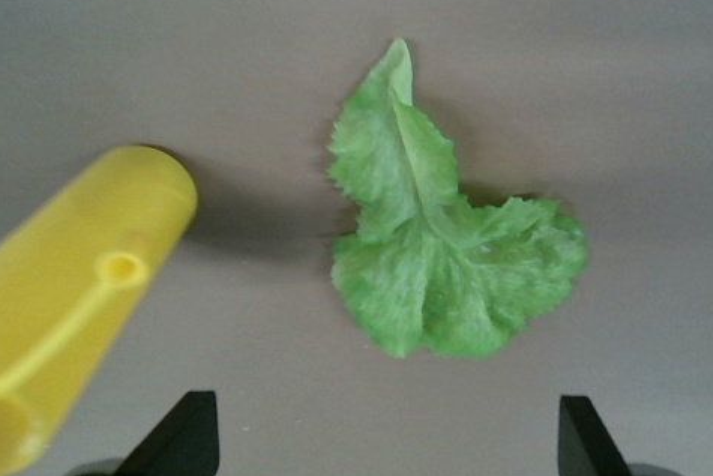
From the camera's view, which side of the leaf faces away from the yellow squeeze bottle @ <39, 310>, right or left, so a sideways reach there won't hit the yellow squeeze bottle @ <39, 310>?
Right

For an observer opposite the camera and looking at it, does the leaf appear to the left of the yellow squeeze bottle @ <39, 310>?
Yes

